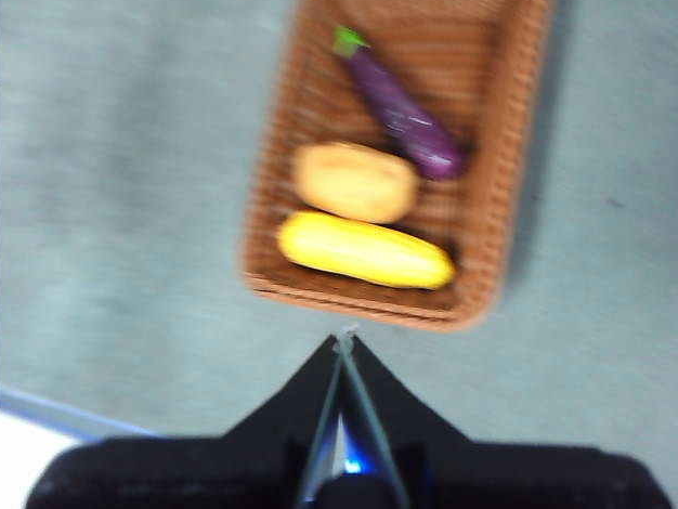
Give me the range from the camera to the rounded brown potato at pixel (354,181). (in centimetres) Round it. Around 36cm
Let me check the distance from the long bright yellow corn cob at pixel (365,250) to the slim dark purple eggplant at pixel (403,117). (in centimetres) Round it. Around 11cm
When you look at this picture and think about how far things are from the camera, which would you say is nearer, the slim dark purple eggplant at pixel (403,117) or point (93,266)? The slim dark purple eggplant at pixel (403,117)
